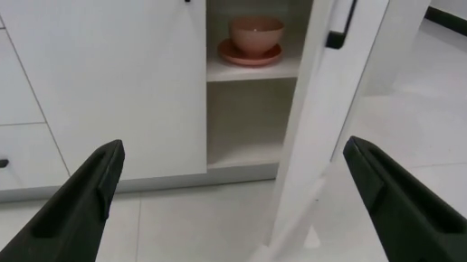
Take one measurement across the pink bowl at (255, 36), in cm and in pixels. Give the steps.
Physical span ~ 12.7 cm
Edge pixels: (230, 36), (281, 36)
Span in pixels = 281 - 230 = 51 px
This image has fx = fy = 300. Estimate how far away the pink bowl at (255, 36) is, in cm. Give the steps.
Depth = focal length * physical span / span in pixels = 300 * 12.7 / 51 = 74.7 cm
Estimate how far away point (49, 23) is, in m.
0.567
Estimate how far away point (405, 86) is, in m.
1.509
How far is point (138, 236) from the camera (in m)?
0.831
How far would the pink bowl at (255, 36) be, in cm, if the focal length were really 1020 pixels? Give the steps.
Depth = focal length * physical span / span in pixels = 1020 * 12.7 / 51 = 254.0 cm
